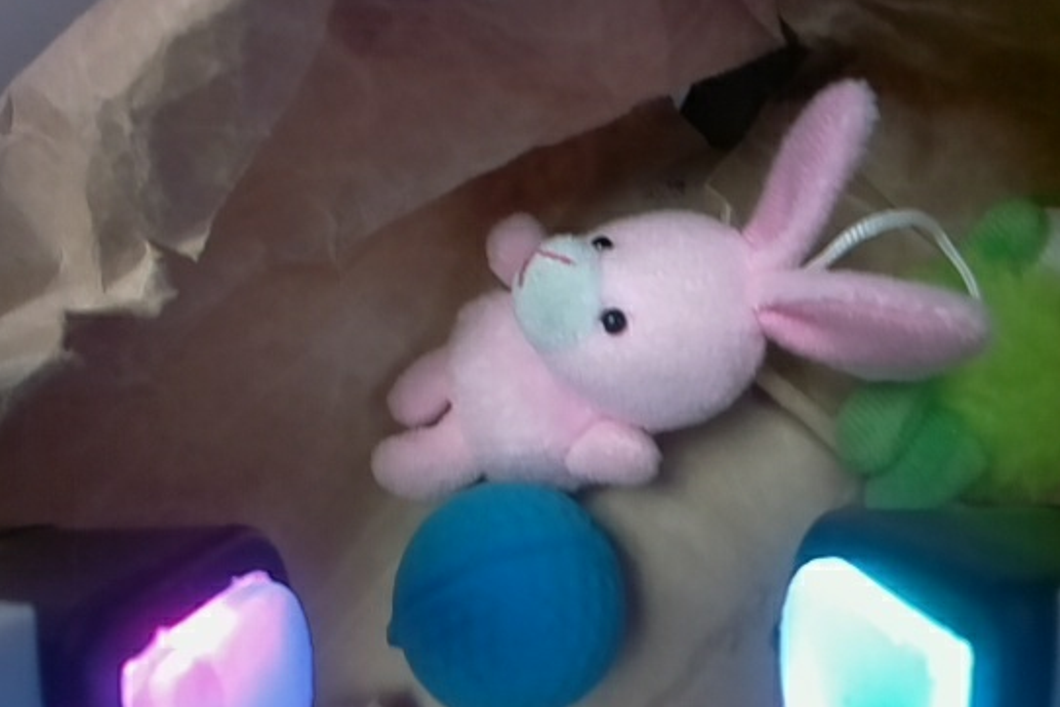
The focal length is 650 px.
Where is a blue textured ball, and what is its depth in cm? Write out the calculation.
Position in the image: (510, 602)
Endpoints: (426, 519), (593, 686)
Apparent span = √((593 - 426)² + (686 - 519)²) = 236 px
Physical span ≈ 3.9 cm
Distance = focal length · physical span / apparent span = 650 · 3.9 / 236 = 10.7 cm
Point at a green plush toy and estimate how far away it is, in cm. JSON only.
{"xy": [1023, 383], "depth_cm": 9.8}
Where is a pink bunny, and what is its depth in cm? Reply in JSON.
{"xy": [613, 348], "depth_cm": 10.0}
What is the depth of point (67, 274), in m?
0.071
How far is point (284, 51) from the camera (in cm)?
6.9
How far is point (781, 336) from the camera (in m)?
0.098
